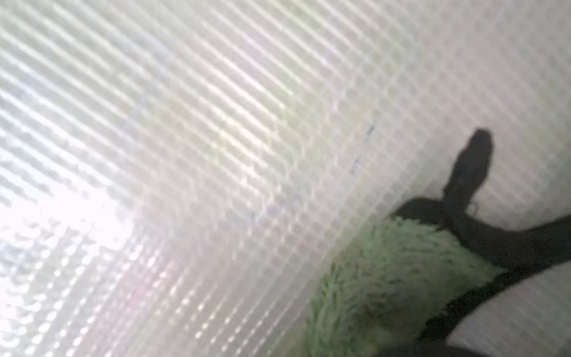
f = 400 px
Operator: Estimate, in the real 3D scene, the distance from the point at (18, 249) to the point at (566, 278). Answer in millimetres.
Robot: 139 mm
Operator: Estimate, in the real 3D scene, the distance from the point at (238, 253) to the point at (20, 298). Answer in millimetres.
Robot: 53 mm
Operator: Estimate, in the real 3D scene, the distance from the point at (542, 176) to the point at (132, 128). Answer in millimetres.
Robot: 100 mm
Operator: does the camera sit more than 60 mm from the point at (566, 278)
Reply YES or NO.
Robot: YES
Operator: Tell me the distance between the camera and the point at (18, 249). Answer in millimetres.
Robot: 96 mm
